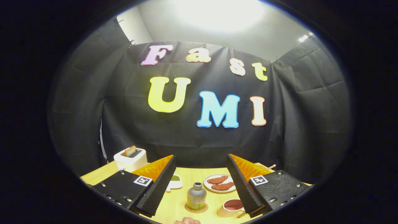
From where this photo was taken, how far away is the small white dish at x=175, y=182, in millimeters? Answer in a sentence.
The camera sees the small white dish at x=175, y=182 at a depth of 395 mm.
Depth reading at the white toaster at x=130, y=159, in millimeters? Answer in a sentence.
Measured from the camera, the white toaster at x=130, y=159 is 322 mm away.
Checking: how far is point x=163, y=70 from my camera right now, in millimeters? Answer in a sentence.
Looking through the camera, point x=163, y=70 is about 674 mm away.
point x=247, y=76 vs point x=158, y=114, which is further away
Answer in a sentence.
Of point x=247, y=76 and point x=158, y=114, the one with the larger depth is point x=247, y=76.
